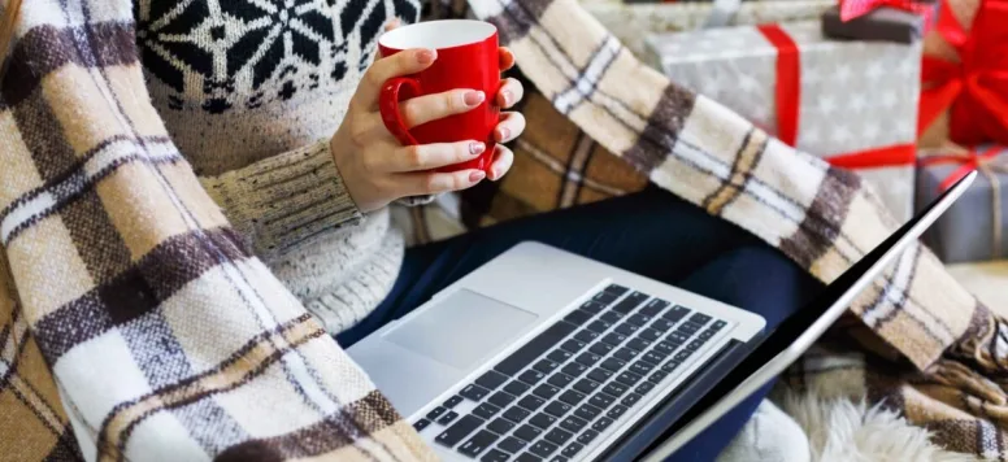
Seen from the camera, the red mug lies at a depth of 1.084 metres.
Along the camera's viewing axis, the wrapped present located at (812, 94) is 1.588 metres out.
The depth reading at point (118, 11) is 1.150 metres.
